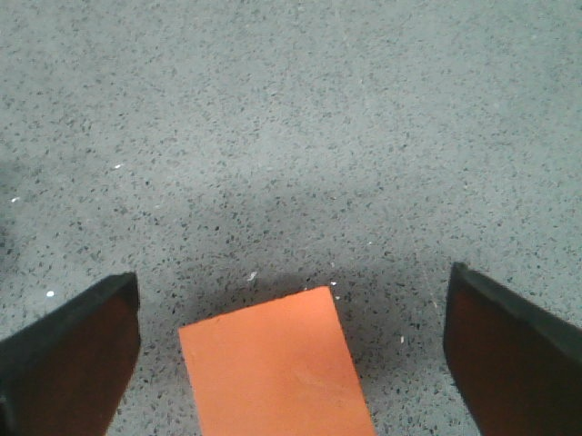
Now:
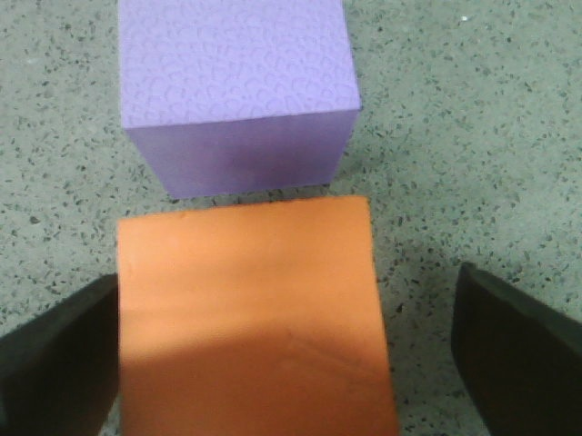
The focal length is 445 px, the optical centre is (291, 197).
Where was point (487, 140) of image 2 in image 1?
[117, 268]
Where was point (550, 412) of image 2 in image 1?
on the gripper
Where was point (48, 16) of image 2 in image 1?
out of view
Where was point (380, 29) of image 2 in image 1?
[40, 180]
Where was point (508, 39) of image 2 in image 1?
[149, 182]
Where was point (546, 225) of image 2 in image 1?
[153, 336]
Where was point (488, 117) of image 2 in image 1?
[121, 249]
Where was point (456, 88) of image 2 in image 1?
[98, 226]
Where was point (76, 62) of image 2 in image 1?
out of view
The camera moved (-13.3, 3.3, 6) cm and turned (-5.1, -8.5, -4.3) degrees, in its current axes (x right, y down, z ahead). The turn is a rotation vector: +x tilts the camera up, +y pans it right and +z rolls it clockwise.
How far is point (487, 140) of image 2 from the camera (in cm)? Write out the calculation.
Same point in image 1: (117, 268)
Lens distortion: small
Without the rotation = (117, 268) rotated by (5.1, 8.5, 4.3) degrees = (188, 215)
Shift in x = 188 − 487 = -299 px
Pixels from centre = 188 − 291 = -103 px
Depth = (focal length × move right − pixels from centre × move ahead) / shift = (445 × (-13.3) − (-103) × 6) / (-299) = (-5918.5 − (-618)) / (-299) = -5300.5 / (-299) = 17.7 cm
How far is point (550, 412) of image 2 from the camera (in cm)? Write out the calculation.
Same point in image 1: it moves with the camera, so can't triangulate
Depth ≈ 7.0 cm
